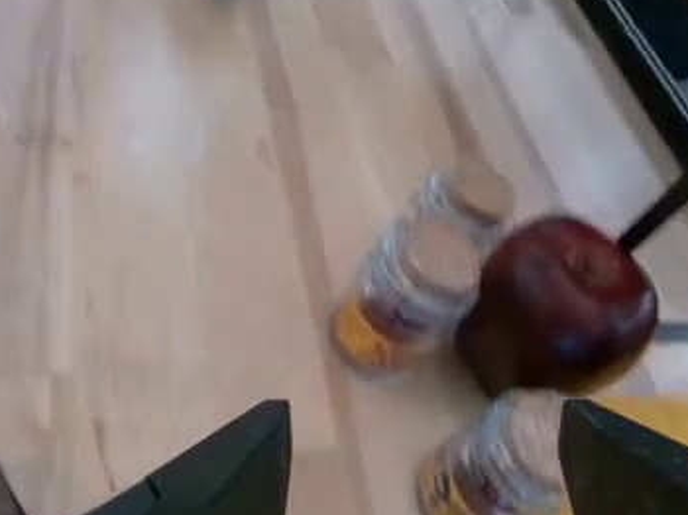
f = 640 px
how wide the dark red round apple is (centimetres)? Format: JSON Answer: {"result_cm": 7.4}
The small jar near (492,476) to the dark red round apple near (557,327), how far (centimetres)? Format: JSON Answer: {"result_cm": 5.8}
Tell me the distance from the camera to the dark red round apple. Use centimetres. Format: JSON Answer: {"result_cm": 21.8}
